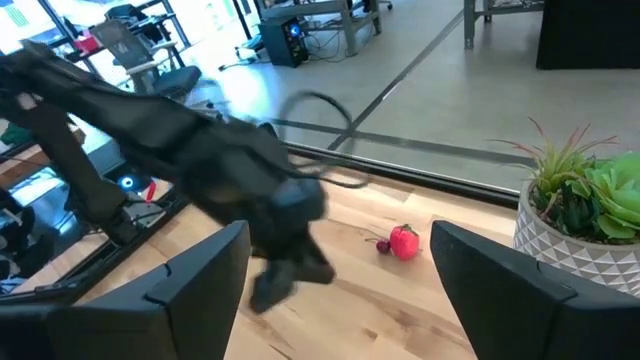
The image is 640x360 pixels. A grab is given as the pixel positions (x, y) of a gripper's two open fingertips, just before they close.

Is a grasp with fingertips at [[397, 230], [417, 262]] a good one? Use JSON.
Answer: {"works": true}

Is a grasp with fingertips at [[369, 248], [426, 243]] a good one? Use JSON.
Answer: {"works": true}

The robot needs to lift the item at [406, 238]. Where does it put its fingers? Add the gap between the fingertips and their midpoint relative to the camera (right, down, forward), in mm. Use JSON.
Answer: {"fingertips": [[379, 257], [422, 240]], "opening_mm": 71, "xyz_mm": [127, 108, 497]}

